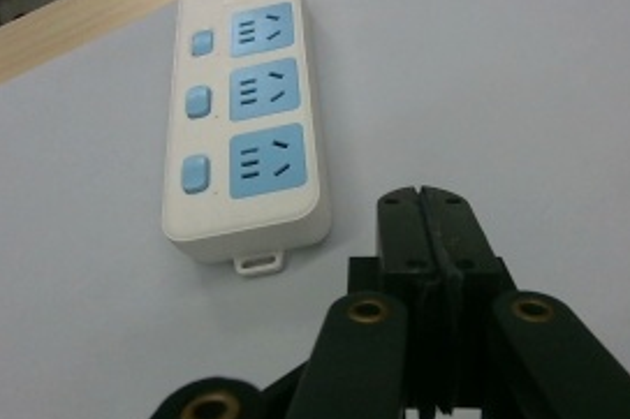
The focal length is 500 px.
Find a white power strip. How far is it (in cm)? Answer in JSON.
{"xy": [246, 200], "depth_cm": 21.5}
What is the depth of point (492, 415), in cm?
7.5
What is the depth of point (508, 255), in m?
0.221
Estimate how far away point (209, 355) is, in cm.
21.6
